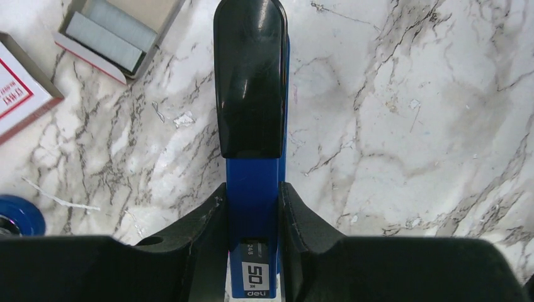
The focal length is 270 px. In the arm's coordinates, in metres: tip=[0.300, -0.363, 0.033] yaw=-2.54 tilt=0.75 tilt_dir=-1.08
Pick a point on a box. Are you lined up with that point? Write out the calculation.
Box: pixel (30, 95)
Going straight down, the gripper lands at: (256, 188)
Gap right in the image ≈ -0.111 m
Gap up in the image ≈ 0.050 m
Image right, in the arm's axes = (cos(yaw), sin(yaw)) = (cos(-2.54), sin(-2.54)) = (-0.824, -0.566)
Image up, in the arm's axes = (-sin(yaw), cos(yaw)) = (0.566, -0.824)
Move = gap right * image right + gap up * image up = -0.111 * (-0.824, -0.566) + 0.050 * (0.566, -0.824) = (0.120, 0.022) m
New position = tip + move = (0.300, -0.363) + (0.120, 0.022) = (0.420, -0.341) m
Length of the move = sqrt(0.120^2 + 0.022^2) = 0.122 m
Lined up (within 0.02 m)? 0.122 >= 0.02, so no
